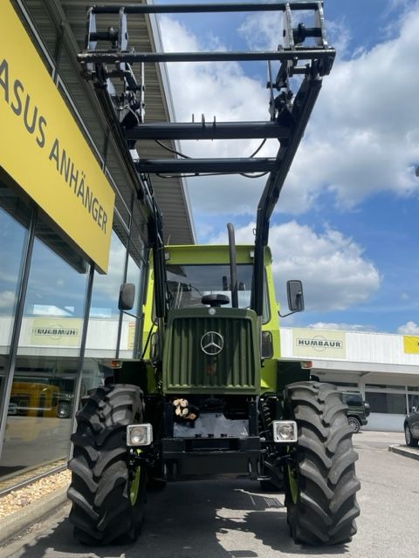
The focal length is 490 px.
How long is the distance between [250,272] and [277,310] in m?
0.55

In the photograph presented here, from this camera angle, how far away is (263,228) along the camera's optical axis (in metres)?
5.23

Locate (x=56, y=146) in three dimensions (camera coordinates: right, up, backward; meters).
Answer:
(-1.91, 1.64, -6.09)

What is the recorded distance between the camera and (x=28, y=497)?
5.51 meters

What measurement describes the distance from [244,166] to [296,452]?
2.66 metres

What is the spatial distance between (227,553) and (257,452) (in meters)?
0.84

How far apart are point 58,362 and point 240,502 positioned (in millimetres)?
3347

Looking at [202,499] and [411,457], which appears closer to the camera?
[202,499]

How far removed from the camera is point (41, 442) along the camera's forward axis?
270 inches

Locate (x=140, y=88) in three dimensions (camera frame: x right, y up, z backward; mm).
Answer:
(-673, 1848, -4746)

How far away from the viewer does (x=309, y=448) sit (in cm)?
398

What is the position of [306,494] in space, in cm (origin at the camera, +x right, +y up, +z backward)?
(78, -172, -390)

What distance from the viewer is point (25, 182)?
5172 millimetres

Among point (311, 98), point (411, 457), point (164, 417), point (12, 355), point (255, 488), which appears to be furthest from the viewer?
point (411, 457)

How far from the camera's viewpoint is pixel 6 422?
5566 mm

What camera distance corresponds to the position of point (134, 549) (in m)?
4.03

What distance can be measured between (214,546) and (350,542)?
119 centimetres

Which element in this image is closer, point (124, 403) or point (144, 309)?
point (124, 403)

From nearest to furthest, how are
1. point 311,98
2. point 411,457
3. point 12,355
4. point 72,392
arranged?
point 311,98 < point 12,355 < point 72,392 < point 411,457

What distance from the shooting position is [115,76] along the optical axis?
12.7 ft

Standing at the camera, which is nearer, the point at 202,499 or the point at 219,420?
the point at 219,420

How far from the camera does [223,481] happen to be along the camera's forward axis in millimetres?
7297

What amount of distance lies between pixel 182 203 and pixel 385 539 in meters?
9.76
